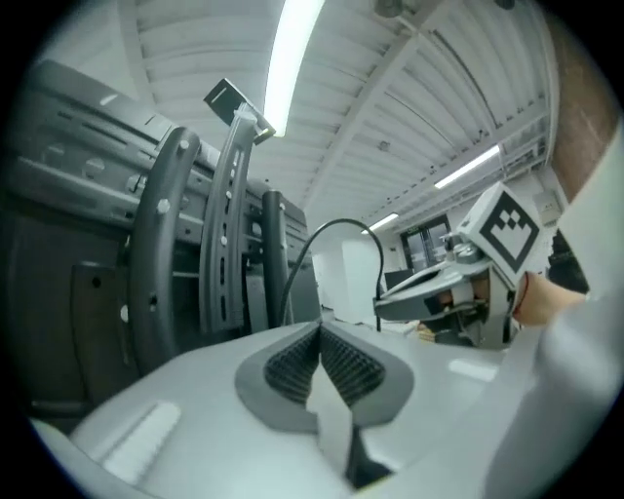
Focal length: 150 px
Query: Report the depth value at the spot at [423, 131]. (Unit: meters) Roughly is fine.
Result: Depth: 1.28 m.
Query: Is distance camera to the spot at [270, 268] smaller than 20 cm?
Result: No
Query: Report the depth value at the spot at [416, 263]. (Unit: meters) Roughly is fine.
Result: Depth: 3.87 m.
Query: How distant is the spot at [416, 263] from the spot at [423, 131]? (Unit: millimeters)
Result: ~3606 mm
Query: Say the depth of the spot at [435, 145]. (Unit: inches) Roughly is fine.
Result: About 57 in.
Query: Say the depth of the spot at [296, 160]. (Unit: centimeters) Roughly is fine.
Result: It's 173 cm away.
